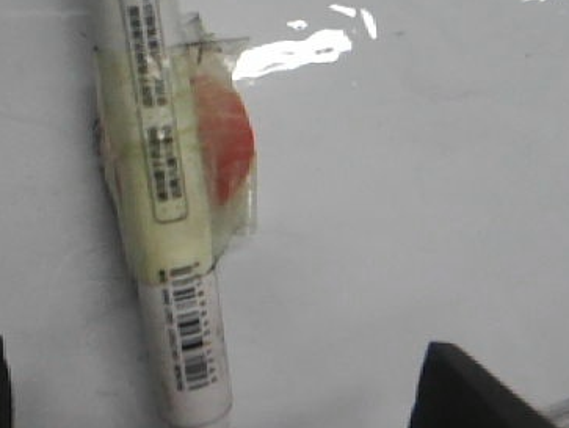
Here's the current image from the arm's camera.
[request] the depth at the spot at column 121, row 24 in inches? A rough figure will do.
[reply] 5 in
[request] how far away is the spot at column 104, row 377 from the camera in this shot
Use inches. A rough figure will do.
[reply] 6 in
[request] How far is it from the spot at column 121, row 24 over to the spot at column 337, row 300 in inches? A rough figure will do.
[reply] 3 in
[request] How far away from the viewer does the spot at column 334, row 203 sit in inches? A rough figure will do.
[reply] 7 in
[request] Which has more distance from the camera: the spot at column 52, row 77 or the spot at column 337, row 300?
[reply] the spot at column 337, row 300
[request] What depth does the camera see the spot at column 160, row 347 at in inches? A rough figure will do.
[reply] 6 in
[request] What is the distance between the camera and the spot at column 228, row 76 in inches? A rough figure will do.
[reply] 6 in
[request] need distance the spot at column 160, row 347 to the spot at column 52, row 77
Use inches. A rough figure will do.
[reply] 2 in
